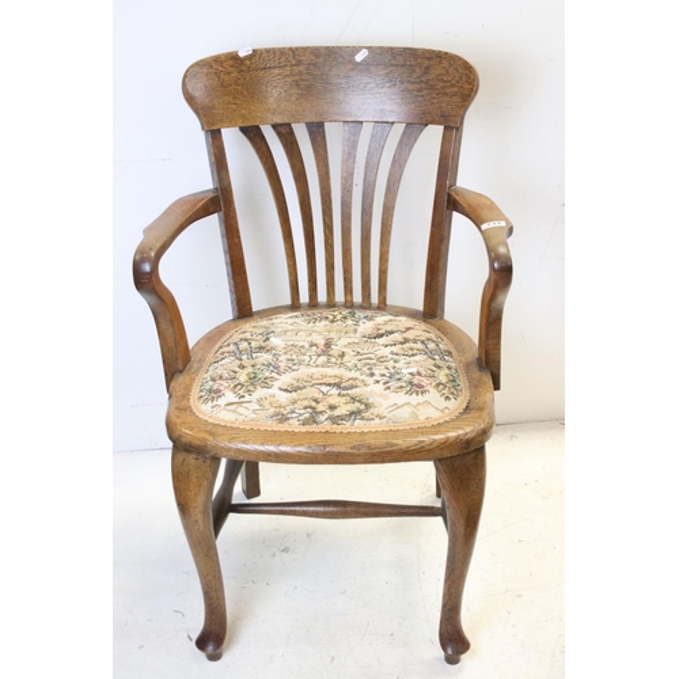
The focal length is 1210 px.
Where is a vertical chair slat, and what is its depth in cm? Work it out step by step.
Location: (440, 224)
Opposite edges: (431, 317), (451, 128)
Size in the image = sqrt((451 - 431)**2 + (317 - 128)**2) = 190 px
Actual size ~ 32.1 cm
Depth = focal length * actual size / size in the image = 1210 * 32.1 / 190 = 204.4 cm
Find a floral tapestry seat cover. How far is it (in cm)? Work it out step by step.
Location: (330, 374)
Opposite edges: (197, 379), (461, 371)
Size in the image = sqrt((461 - 197)**2 + (379 - 371)**2) = 264 px
Actual size ~ 39.7 cm
Depth = focal length * actual size / size in the image = 1210 * 39.7 / 264 = 182.0 cm
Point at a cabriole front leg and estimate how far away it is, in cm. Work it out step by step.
Location: (459, 539)
Opposite edges: (451, 662), (465, 455)
Size in the image = sqrt((465 - 451)**2 + (662 - 455)**2) = 207 px
Actual size ~ 30.5 cm
Depth = focal length * actual size / size in the image = 1210 * 30.5 / 207 = 178.3 cm
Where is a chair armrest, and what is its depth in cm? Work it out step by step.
Location: (497, 270)
Opposite edges: (481, 194), (497, 387)
Size in the image = sqrt((497 - 481)**2 + (387 - 194)**2) = 194 px
Actual size ~ 29.1 cm
Depth = focal length * actual size / size in the image = 1210 * 29.1 / 194 = 181.5 cm
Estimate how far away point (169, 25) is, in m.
2.180
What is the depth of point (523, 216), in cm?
238.9
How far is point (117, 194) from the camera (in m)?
2.294
